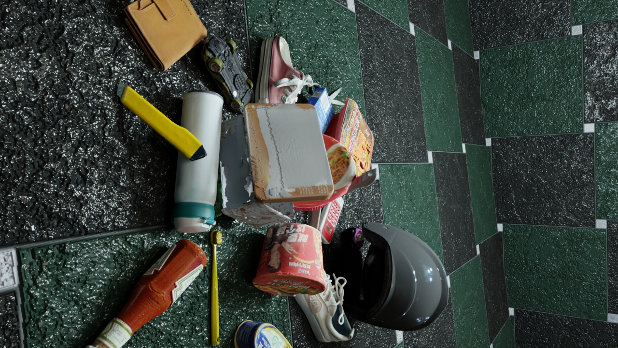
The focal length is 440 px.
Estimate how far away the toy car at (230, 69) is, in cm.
81.2
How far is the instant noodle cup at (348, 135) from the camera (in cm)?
110.9
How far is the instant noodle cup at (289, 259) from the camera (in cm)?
84.3
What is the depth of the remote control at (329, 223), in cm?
106.9
